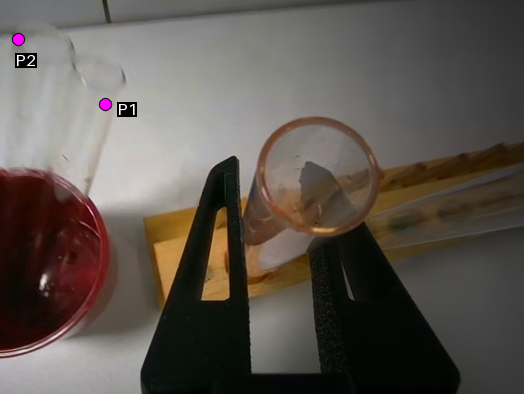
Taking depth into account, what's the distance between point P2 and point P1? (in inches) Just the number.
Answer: 3.3
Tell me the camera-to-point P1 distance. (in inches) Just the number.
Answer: 11.6
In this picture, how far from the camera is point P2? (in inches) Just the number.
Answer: 11.5
